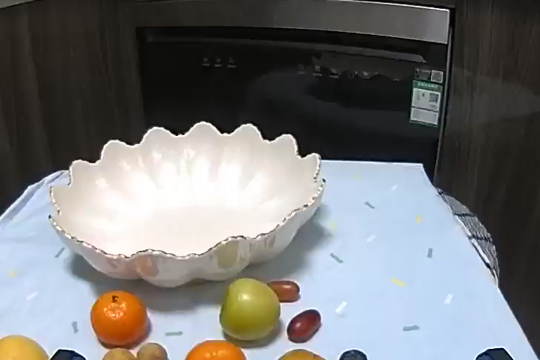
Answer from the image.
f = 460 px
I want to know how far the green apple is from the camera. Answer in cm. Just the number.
33.4
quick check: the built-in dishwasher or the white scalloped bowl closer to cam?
white scalloped bowl
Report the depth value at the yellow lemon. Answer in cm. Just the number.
26.0
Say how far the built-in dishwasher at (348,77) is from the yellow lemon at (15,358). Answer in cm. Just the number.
58.3
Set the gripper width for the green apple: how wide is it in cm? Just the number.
4.4
